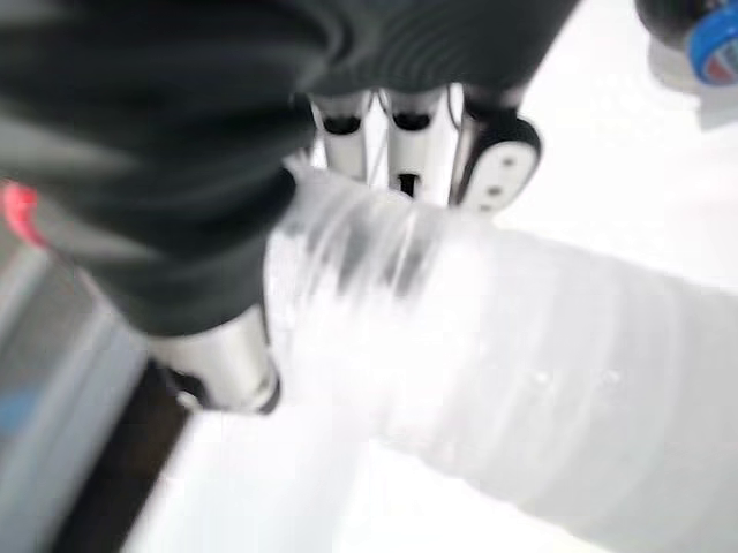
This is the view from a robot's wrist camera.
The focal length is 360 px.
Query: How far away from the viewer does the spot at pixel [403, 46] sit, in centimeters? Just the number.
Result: 6.3
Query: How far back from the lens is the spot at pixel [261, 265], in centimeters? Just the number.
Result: 7.1
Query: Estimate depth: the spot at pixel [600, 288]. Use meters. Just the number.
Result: 0.089
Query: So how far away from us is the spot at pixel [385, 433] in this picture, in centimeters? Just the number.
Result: 9.9
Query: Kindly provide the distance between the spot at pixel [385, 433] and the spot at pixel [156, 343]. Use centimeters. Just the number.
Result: 6.2
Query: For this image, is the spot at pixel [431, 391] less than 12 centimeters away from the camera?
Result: Yes
